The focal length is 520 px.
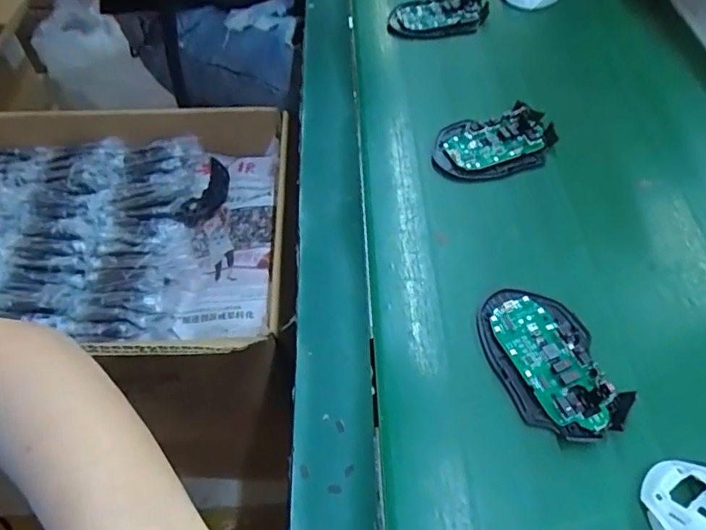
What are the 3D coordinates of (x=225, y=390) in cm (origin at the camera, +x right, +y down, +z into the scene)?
(-15.8, 15.5, 64.6)

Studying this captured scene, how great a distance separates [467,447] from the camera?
1.068 ft

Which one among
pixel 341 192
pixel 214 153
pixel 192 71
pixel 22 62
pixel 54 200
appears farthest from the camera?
pixel 22 62

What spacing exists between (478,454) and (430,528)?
53mm

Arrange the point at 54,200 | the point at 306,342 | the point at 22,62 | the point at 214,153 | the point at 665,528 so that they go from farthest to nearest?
the point at 22,62, the point at 214,153, the point at 54,200, the point at 306,342, the point at 665,528

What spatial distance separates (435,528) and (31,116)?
759mm

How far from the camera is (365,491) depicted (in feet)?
1.03

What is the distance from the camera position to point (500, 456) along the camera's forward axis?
32.2 centimetres

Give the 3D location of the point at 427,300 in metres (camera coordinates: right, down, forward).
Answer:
(0.055, 0.026, 0.388)

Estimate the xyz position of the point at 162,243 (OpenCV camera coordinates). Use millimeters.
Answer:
(-239, -27, 657)

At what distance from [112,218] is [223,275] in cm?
18.0

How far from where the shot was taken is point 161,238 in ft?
2.19

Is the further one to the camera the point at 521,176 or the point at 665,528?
the point at 521,176

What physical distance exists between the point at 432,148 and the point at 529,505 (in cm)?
30.4

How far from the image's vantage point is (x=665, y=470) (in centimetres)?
31.2

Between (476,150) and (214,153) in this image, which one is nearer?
(476,150)

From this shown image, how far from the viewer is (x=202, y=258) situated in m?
0.69

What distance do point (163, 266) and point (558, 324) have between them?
1.496 feet

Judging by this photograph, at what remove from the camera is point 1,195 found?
0.70m

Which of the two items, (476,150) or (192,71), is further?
(192,71)

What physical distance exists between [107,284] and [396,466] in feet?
1.49

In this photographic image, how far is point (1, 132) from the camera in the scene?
0.76m

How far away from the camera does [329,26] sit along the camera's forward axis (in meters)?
0.59
